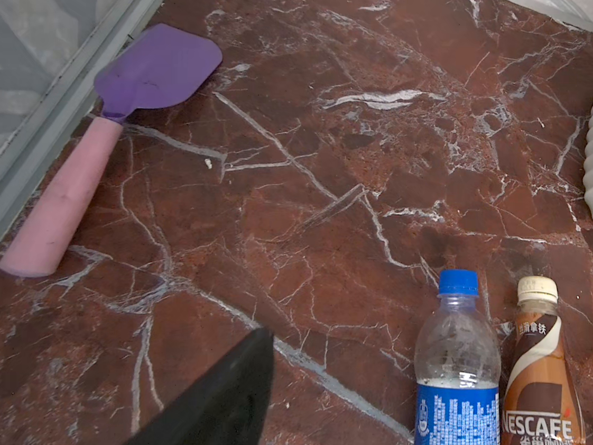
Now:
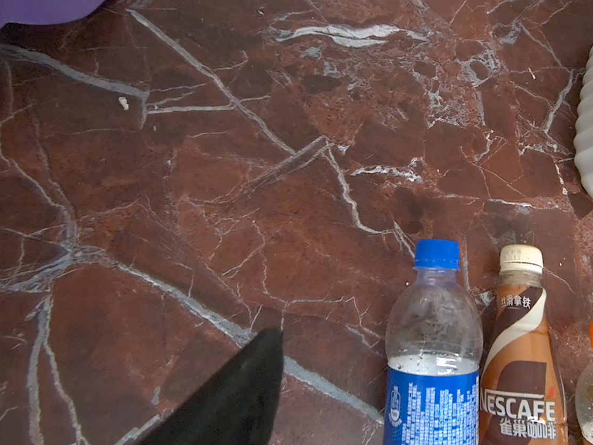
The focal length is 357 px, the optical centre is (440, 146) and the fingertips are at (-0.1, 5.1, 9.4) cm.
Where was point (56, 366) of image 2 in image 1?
[152, 375]
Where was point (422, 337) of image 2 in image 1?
[445, 356]
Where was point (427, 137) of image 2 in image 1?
[448, 182]
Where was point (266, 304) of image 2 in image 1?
[313, 328]
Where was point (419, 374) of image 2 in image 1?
[443, 387]
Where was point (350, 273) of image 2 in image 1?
[383, 302]
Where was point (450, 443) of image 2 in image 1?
out of view
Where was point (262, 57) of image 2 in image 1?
[311, 122]
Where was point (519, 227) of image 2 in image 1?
[535, 262]
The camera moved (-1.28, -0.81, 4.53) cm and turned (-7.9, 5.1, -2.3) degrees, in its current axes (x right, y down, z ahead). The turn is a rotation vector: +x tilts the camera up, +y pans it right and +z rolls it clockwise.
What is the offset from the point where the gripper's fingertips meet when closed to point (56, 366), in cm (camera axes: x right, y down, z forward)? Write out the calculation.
Same point in image 1: (152, 375)
Lens distortion: small
Corrected for the turn = (152, 375) rotated by (7.9, -5.1, 2.3) degrees = (112, 313)
Disparity in x = 112 - 56 = 56 px
Pixels from centre = 112 - 440 = -328 px
Depth = (focal length * move right - pixels from centre * move ahead) / disparity = (357 * (-1.28) - (-328) * 4.53) / 56 = (-456.96 - (-1485.84)) / 56 = 1028.88 / 56 = 18.4 cm
Right of the camera: about -19.9 cm
Down from the camera: about 10.7 cm
Offset = (right, down, depth) - fingertips = (-19.9, 10.7, 18.4) - (-0.1, 5.1, 9.4) = (-19.8, 5.6, 9.0) cm
Between the fingers? no
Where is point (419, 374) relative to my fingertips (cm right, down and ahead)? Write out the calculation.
Same point in image 1: (443, 387)
Lens distortion: small
Corrected for the turn = (443, 387) rotated by (7.9, -5.1, 2.3) degrees = (404, 321)
Disparity in y = 321 - 374 = -53 px
Pixels from centre = 321 - 146 = 175 px
Depth = (focal length * move down - pixels from centre * move ahead) / disparity = (357 * (-0.81) - 175 * 4.53) / (-53) = (-289.17 - 792.75) / (-53) = -1081.92 / (-53) = 20.4 cm
Right of the camera: about -1.2 cm
Down from the camera: about 12.2 cm
Offset = (right, down, depth) - fingertips = (-1.2, 12.2, 20.4) - (-0.1, 5.1, 9.4) = (-1.1, 7.1, 11.0) cm
Between the fingers? no
